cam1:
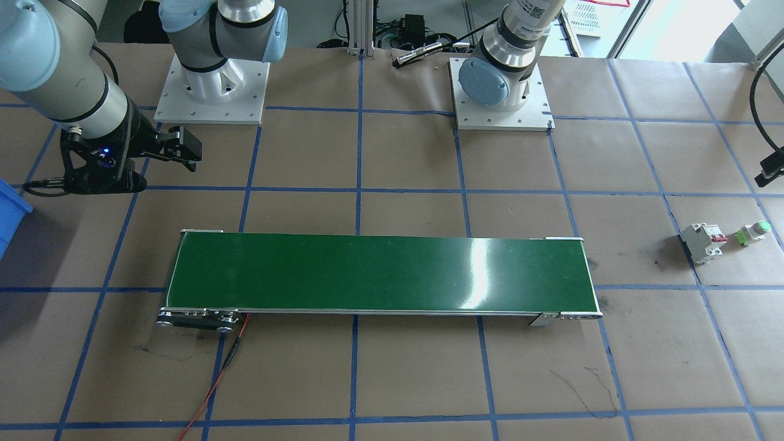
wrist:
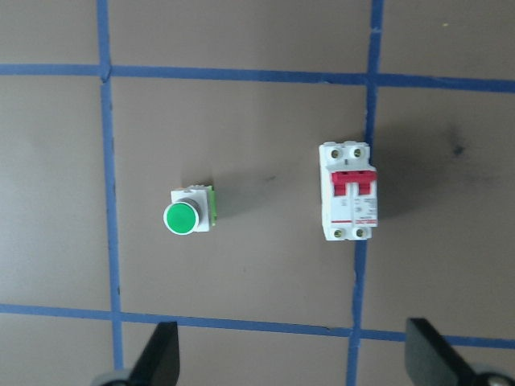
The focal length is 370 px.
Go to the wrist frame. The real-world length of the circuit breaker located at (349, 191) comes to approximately 8.1 cm.
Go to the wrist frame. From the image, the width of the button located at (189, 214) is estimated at 2.7 cm.
